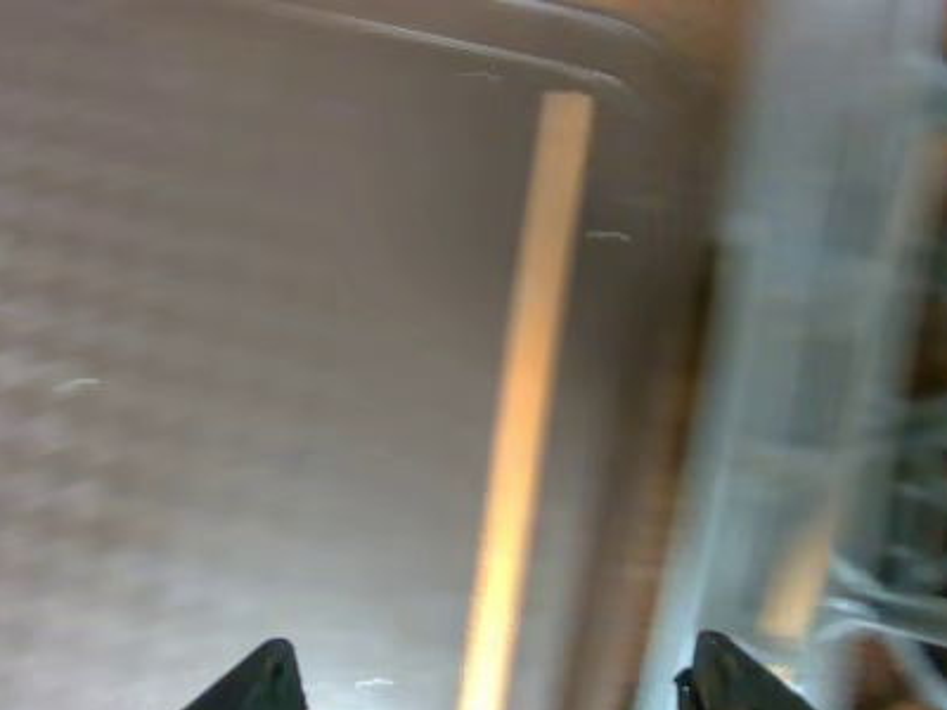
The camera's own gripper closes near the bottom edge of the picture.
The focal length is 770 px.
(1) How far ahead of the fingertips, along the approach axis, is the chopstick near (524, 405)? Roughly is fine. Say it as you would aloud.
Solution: Fourteen centimetres
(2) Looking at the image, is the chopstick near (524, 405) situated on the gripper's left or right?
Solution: Right
